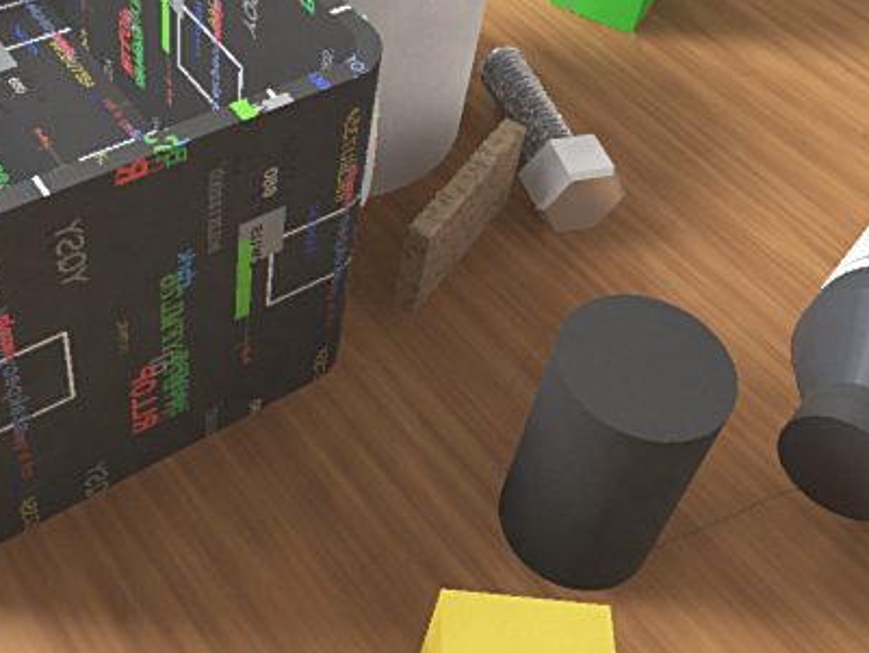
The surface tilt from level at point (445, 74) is 90°.
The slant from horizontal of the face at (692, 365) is 0°.
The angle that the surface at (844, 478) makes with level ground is 90°.
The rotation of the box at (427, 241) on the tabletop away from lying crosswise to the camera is 60°.
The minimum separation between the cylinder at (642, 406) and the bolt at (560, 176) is 0.074m.
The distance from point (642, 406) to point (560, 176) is 0.115m.
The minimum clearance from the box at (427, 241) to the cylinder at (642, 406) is 0.052m.
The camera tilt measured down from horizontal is 50°.
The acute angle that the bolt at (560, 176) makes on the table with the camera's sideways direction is 71°.
